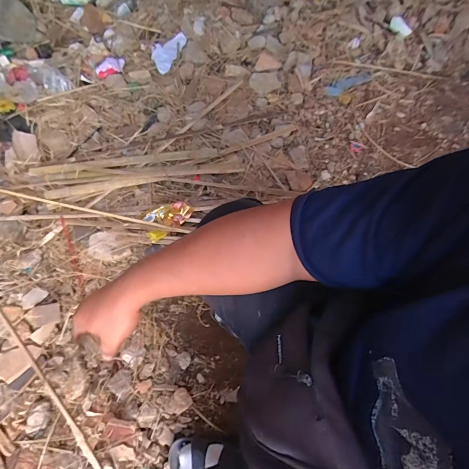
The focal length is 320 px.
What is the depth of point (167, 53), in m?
1.153
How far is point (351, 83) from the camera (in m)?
1.121
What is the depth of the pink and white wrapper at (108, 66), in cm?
113.3
